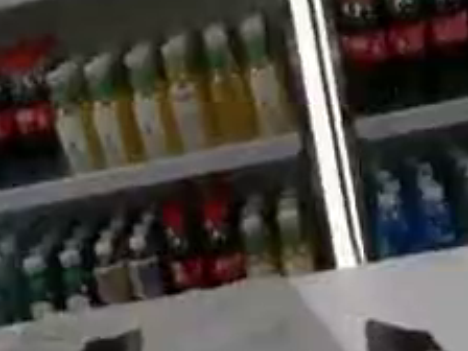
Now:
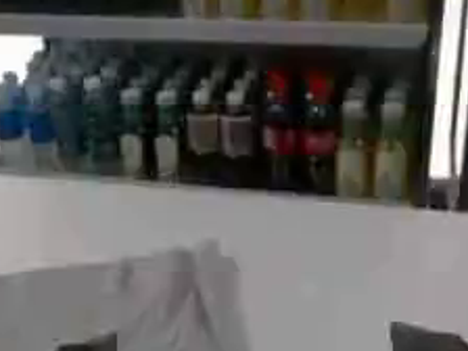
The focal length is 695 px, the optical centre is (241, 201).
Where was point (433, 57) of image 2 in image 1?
[312, 161]
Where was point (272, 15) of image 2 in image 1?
[156, 155]
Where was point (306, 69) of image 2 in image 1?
[199, 199]
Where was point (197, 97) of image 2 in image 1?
[99, 249]
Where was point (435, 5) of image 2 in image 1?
[302, 114]
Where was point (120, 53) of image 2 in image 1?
[15, 228]
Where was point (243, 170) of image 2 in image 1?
hidden
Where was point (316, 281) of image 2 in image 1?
out of view
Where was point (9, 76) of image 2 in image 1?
out of view
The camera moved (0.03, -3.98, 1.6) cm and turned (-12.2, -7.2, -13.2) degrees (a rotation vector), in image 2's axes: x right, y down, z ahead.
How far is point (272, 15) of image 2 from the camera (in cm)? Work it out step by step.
Same point in image 1: (156, 155)
Lens distortion: small
Without the rotation = (156, 155) rotated by (12.2, 7.2, 13.2) degrees = (272, -5)
Shift in y = -5 − 15 = -20 px
Pixels from centre = -5 − 201 = -206 px
Depth = (focal length × move down − pixels from centre × move ahead) / shift = (695 × (-3.98) − (-206) × 1.6) / (-20) = (-2766.1 − (-329.6)) / (-20) = -2436.5 / (-20) = 121.8 cm
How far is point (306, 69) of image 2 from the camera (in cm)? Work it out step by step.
Same point in image 1: (199, 199)
Lens distortion: small
Without the rotation = (199, 199) rotated by (12.2, 7.2, 13.2) degrees = (305, 50)
Shift in y = 50 − 69 = -19 px
Pixels from centre = 50 − 201 = -151 px
Depth = (focal length × move down − pixels from centre × move ahead) / shift = (695 × (-3.98) − (-151) × 1.6) / (-19) = (-2766.1 − (-241.6)) / (-19) = -2524.5 / (-19) = 132.9 cm
